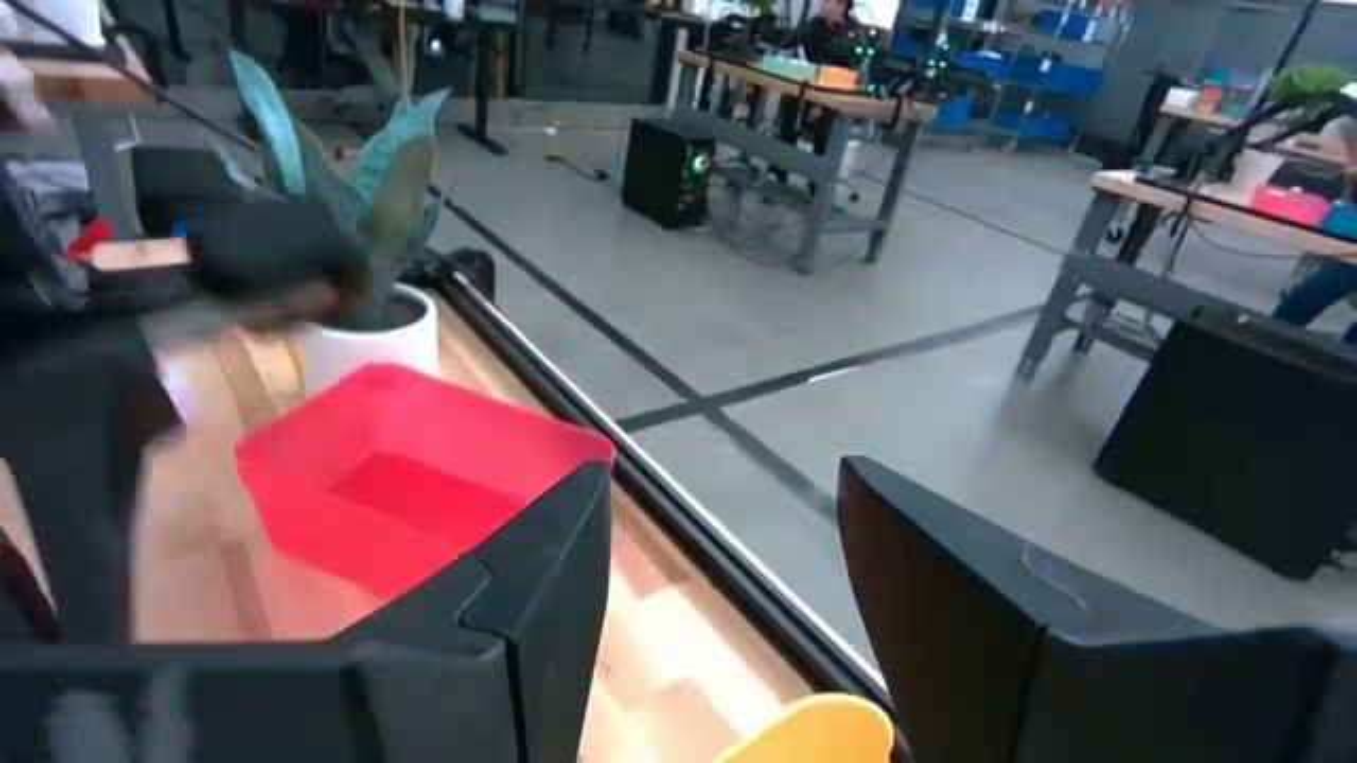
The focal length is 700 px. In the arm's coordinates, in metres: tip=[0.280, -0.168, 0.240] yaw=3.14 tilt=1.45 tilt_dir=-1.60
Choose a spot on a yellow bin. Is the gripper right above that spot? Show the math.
Yellow bin: pixel (832, 730)
Spot straight below the gripper: below the image
Offset right in the image ≈ 0.087 m
Offset up in the image ≈ 0.096 m
Image right, in the arm's axes = (cos(yaw), sin(yaw)) = (cos(3.14), sin(3.14)) = (-1.000, 0.002)
Image up, in the arm's axes = (-sin(yaw), cos(yaw)) = (-0.002, -1.000)
Move = offset right × image right + offset up × image up = 0.087 × (-1.000, 0.002) + 0.096 × (-0.002, -1.000) = (-0.087, -0.096) m
Target = tip + move = (0.280, -0.168) + (-0.087, -0.096) = (0.193, -0.264) m
Distance to move = √((-0.087)² + (-0.096)²) = 0.130 m
Lined up (within 0.02 m)? 0.130 ≥ 0.02, so no
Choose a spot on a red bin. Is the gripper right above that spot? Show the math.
Red bin: pixel (393, 469)
Spot straight below the gripper: below the image
Offset right in the image ≈ -0.163 m
Offset up in the image ≈ 0.303 m
Image right, in the arm's axes = (cos(yaw), sin(yaw)) = (cos(3.14), sin(3.14)) = (-1.000, 0.002)
Image up, in the arm's axes = (-sin(yaw), cos(yaw)) = (-0.002, -1.000)
Move = offset right × image right + offset up × image up = -0.163 × (-1.000, 0.002) + 0.303 × (-0.002, -1.000) = (0.162, -0.303) m
Target = tip + move = (0.280, -0.168) + (0.162, -0.303) = (0.442, -0.471) m
Distance to move = √(0.162² + (-0.303)²) = 0.344 m
Lined up (within 0.02 m)? 0.344 ≥ 0.02, so no
